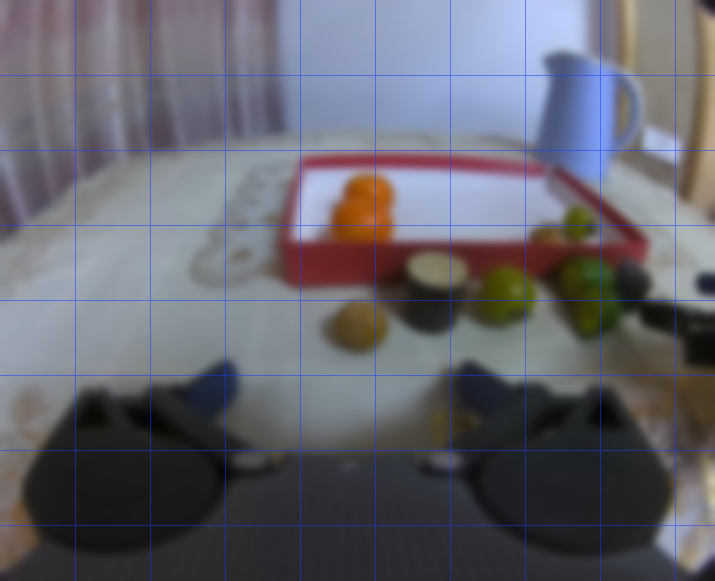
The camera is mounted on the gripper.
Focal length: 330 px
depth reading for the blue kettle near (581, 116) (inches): 16
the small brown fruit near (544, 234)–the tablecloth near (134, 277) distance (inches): 13
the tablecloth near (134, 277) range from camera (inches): 9
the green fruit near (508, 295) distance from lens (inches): 7
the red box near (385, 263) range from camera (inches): 8
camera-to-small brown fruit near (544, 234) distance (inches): 9
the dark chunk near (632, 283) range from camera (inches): 7
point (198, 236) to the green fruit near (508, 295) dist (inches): 10
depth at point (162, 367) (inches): 6
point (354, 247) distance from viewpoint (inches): 7
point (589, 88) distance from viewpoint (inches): 15
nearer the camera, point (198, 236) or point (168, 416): point (168, 416)
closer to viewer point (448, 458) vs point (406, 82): point (448, 458)
